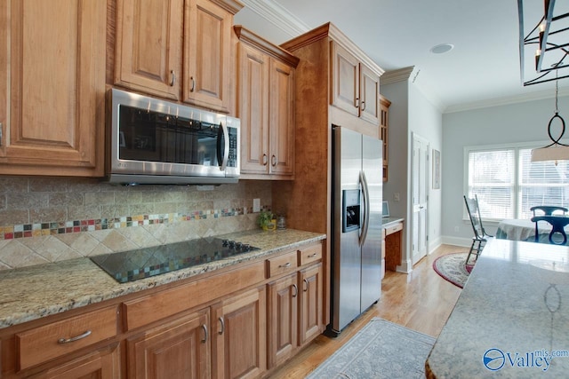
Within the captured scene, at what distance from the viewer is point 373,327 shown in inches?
101

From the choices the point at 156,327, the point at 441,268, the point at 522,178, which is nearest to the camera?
the point at 156,327

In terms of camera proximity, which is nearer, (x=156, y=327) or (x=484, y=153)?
(x=156, y=327)

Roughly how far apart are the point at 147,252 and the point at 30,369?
30.9 inches

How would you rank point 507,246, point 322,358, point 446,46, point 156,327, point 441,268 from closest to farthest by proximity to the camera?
1. point 156,327
2. point 507,246
3. point 322,358
4. point 446,46
5. point 441,268

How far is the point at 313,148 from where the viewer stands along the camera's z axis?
235 centimetres

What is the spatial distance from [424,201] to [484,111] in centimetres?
258

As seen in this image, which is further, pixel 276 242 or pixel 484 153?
pixel 484 153

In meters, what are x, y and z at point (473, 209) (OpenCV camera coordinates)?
(3.08, 0.33, 4.47)

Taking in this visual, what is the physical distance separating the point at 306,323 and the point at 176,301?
1.18 meters

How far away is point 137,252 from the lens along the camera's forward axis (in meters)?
1.70

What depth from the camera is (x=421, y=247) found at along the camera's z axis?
4.86 m

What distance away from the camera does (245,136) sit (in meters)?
2.05

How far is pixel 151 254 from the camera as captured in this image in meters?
1.67

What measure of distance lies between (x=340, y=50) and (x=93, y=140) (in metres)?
2.06

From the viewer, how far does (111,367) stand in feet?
3.68

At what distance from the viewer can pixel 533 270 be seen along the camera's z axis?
4.01 ft

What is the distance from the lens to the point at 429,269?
4.33 m

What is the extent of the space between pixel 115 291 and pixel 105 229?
27.2 inches

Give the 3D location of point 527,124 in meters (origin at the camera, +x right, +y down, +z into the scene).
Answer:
(4.67, -1.25, 5.27)

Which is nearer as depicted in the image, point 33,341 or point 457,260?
point 33,341

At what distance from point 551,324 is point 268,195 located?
2.15 metres

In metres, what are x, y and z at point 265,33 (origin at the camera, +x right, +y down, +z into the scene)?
(-0.19, -1.55, 2.72)
